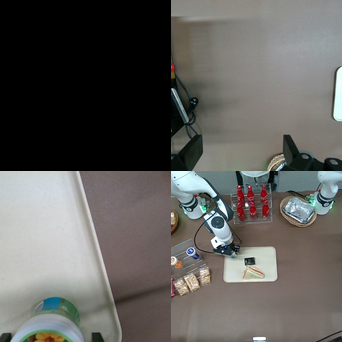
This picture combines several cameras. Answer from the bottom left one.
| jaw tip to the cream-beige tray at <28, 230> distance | 0.112 m |
